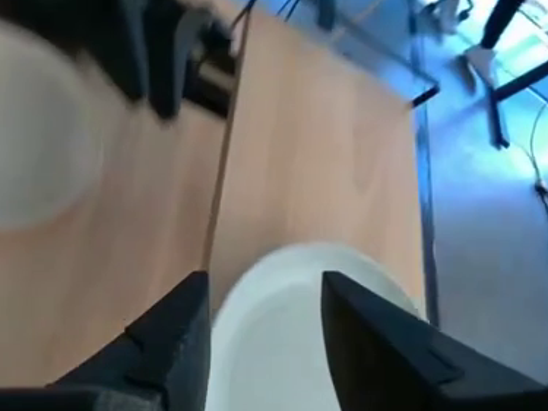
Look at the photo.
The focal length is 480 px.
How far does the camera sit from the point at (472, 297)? 2.258 m
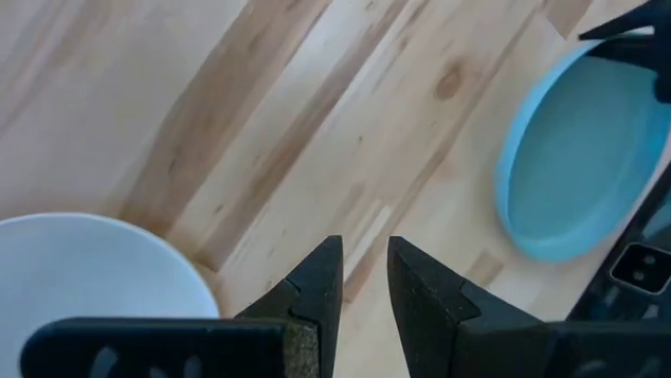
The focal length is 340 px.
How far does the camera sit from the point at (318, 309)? 0.061 m
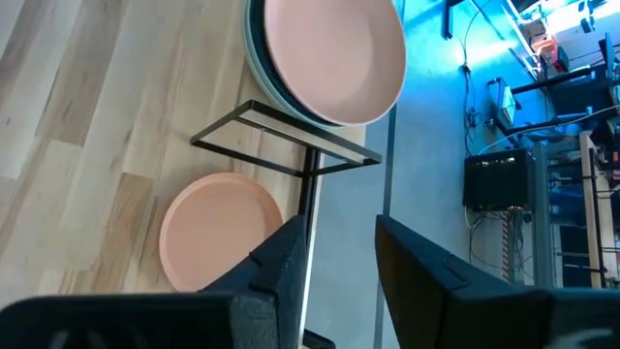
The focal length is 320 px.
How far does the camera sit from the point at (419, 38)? 2.614 m
